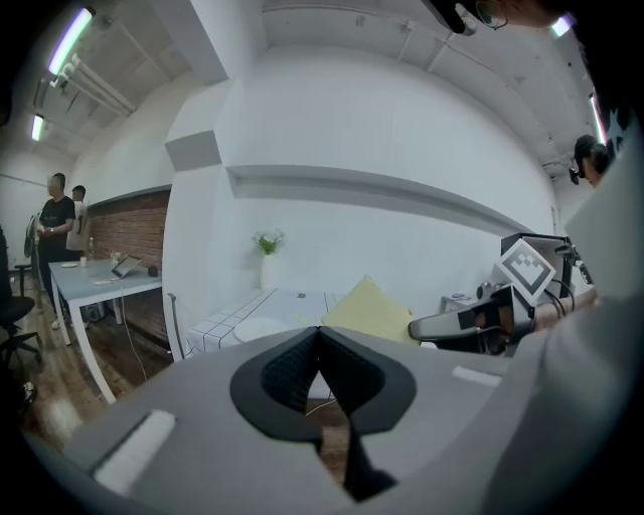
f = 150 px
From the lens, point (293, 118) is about 758 mm away.
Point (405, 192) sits 952 mm from the camera.
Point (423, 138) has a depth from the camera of 781 mm.
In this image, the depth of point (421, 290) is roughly 963 mm.
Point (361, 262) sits 948 mm from the camera.
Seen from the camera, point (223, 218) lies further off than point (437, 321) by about 692 mm.
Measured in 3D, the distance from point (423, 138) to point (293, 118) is 888 mm.
